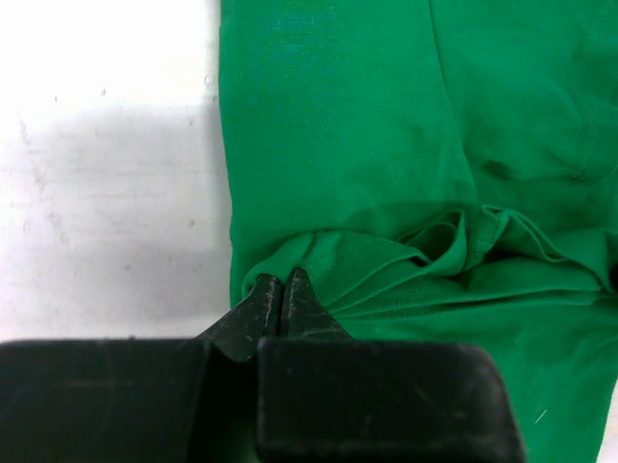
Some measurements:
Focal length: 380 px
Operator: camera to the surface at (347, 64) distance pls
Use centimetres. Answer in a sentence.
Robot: Its depth is about 15.6cm.
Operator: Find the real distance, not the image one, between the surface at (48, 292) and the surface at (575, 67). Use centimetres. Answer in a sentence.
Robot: That's roughly 25.8cm.
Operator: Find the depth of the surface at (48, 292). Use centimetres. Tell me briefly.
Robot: Roughly 16.2cm from the viewpoint.
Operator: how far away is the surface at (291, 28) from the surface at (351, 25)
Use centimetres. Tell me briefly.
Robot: ~2.5cm
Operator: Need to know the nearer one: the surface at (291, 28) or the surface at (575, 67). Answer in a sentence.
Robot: The nearer one is the surface at (291, 28).
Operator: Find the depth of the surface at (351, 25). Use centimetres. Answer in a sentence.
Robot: That's 15.2cm.
